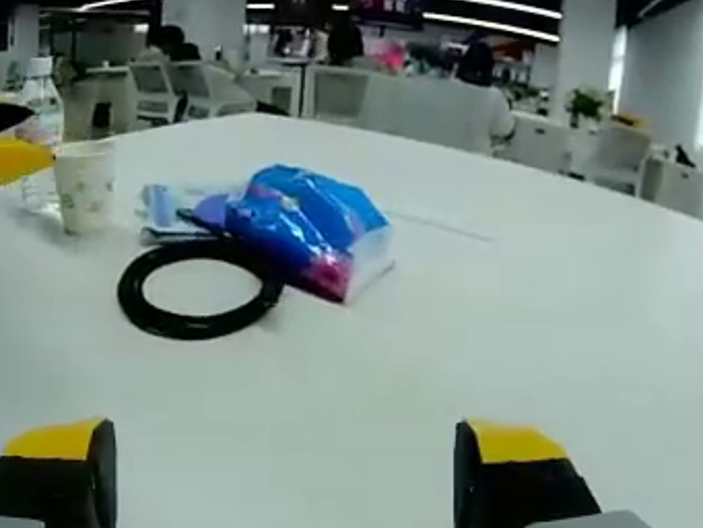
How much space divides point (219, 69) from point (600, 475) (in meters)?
3.331

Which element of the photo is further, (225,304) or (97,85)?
(97,85)

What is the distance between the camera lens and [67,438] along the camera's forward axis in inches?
3.23

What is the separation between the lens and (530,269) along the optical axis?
0.461 metres

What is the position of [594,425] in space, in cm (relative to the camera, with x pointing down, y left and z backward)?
(10.8, -16.6, -24.6)

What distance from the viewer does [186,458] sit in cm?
18.8

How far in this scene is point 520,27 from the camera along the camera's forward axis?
4977 mm

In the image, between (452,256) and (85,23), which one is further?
(85,23)

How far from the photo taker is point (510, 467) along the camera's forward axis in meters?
0.086

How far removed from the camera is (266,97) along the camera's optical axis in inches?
147.84

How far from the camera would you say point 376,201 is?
1.931 ft

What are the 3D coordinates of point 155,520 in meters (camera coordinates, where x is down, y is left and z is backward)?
(0.114, 0.079, -0.152)

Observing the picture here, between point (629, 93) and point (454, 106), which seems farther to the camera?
point (629, 93)

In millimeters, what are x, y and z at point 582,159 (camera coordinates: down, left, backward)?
(-658, -1588, -2609)

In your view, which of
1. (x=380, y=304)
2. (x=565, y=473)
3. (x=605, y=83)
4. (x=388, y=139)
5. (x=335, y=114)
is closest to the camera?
(x=565, y=473)

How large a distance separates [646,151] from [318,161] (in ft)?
8.965

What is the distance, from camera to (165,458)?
18.4cm

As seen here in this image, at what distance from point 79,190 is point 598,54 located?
625.2 cm

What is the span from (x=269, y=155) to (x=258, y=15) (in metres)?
5.428

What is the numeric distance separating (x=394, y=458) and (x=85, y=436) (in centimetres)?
16.6

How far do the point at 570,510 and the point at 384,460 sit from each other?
0.155 metres

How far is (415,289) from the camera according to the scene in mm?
382

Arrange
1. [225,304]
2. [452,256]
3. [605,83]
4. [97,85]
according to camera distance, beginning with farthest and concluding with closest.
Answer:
[605,83] → [97,85] → [452,256] → [225,304]
